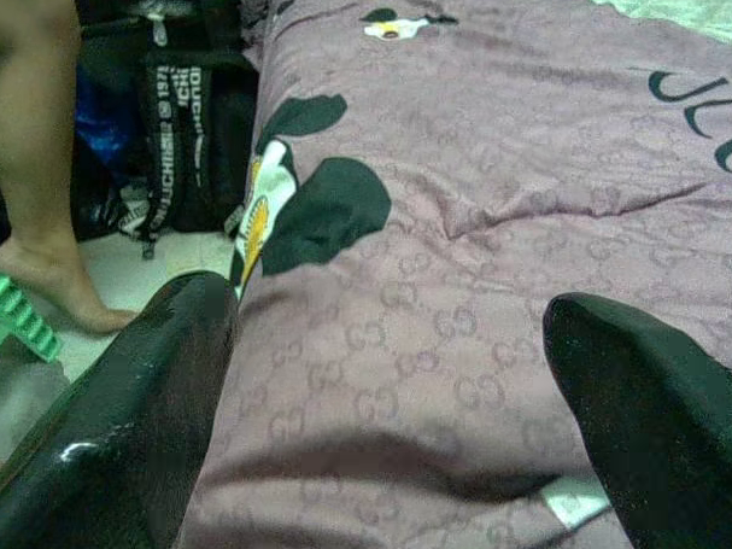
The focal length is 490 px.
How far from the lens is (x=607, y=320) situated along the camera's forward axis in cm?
8.1

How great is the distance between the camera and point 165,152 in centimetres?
97.5

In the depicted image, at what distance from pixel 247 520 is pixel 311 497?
0.03 m

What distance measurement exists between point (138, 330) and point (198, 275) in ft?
0.07

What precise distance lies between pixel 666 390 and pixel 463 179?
0.26 meters

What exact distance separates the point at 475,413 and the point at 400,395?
0.03 metres

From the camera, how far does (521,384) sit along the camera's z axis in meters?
0.16

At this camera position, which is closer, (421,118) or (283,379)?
(283,379)

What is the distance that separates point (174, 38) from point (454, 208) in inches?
36.46

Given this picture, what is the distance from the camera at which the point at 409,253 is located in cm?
26.0

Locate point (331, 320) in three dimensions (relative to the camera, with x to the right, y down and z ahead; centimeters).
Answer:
(-1.6, 2.0, 21.5)

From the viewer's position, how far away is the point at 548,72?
0.44 meters

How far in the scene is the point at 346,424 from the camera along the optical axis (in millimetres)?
176

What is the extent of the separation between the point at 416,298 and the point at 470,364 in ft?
0.14

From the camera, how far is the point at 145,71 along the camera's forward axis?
94.8 cm

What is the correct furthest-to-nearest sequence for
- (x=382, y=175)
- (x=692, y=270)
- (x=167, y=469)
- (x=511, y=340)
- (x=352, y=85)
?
(x=352, y=85)
(x=382, y=175)
(x=692, y=270)
(x=511, y=340)
(x=167, y=469)

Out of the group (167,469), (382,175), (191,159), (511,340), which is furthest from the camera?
(191,159)

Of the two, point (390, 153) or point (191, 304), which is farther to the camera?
point (390, 153)

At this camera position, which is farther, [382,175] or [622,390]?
[382,175]

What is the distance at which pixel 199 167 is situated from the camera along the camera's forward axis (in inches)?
38.73

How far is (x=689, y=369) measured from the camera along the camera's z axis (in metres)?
0.07

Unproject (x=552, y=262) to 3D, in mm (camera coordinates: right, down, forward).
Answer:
(91, -6, 240)

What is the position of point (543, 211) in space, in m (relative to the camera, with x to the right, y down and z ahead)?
(0.100, -0.036, 0.278)
